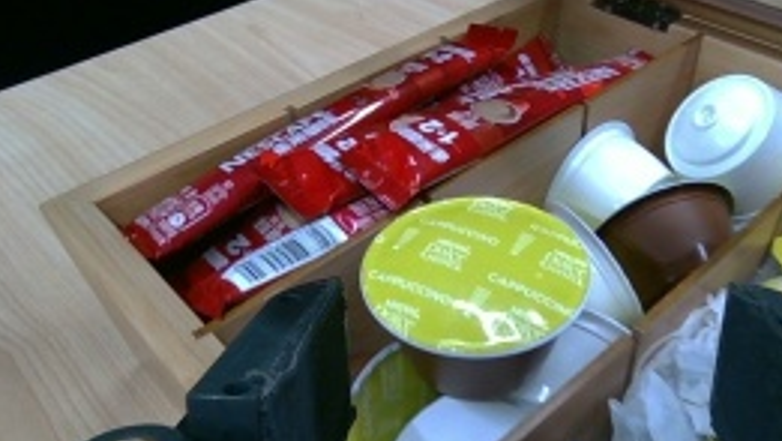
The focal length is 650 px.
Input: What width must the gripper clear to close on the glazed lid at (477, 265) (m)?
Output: 0.053m
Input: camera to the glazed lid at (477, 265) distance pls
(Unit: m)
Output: 0.152m
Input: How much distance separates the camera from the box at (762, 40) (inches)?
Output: 9.2in
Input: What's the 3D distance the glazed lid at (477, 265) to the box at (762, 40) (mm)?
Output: 156mm
